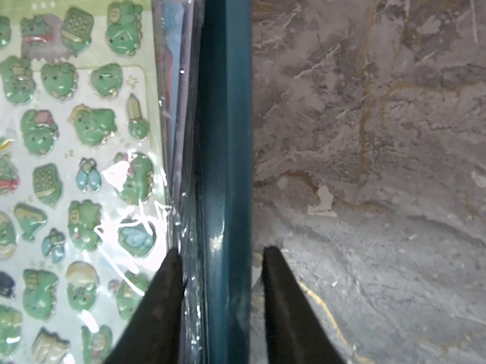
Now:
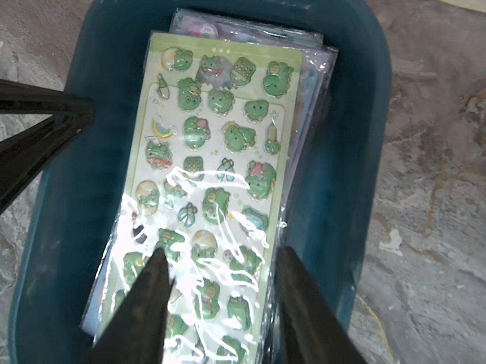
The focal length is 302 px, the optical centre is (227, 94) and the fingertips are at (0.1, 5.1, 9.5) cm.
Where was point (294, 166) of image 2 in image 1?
[179, 143]
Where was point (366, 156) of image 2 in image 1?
[228, 111]
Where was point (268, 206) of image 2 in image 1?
[150, 211]
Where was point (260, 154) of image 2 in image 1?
[126, 142]
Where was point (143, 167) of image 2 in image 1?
out of view
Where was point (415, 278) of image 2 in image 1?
[357, 240]
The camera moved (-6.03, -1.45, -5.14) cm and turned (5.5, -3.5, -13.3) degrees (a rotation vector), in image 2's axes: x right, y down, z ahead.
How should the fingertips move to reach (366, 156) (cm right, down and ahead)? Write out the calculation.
Same point in image 1: (228, 111)
Lens distortion: small
Corrected for the turn = (228, 111) rotated by (-5.5, 3.5, 13.3) degrees = (239, 142)
Parallax in x = 239 - 366 = -127 px
Pixels from centre = 239 - 227 = 12 px
Depth = (focal length · move right - pixels from centre · move ahead) / parallax = (302 · (-6.03) - 12 · (-5.14)) / (-127) = (-1821.06 - (-61.68)) / (-127) = -1759.38 / (-127) = 13.9 cm
Right of the camera ≈ 6.5 cm
Down from the camera ≈ 2.7 cm
From the fingertips = (right, down, depth) - fingertips = (6.5, 2.7, 13.9) - (0.1, 5.1, 9.5) = (6.4, -2.4, 4.4) cm
Would the fingertips close on that exact spot? no
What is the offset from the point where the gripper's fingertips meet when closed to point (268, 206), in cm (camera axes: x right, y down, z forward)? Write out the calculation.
Same point in image 1: (150, 211)
Lens distortion: small
Corrected for the turn = (150, 211) rotated by (-5.5, 3.5, 13.3) degrees = (138, 224)
Parallax in x = 138 - 268 = -130 px
Pixels from centre = 138 - 227 = -89 px
Depth = (focal length · move right - pixels from centre · move ahead) / parallax = (302 · (-6.03) - (-89) · (-5.14)) / (-130) = (-1821.06 - 457.46) / (-130) = -2278.52 / (-130) = 17.5 cm
Right of the camera ≈ 2.4 cm
Down from the camera ≈ 6.1 cm
From the fingertips = (right, down, depth) - fingertips = (2.4, 6.1, 17.5) - (0.1, 5.1, 9.5) = (2.3, 1.0, 8.0) cm
Would the fingertips close on that exact spot? no
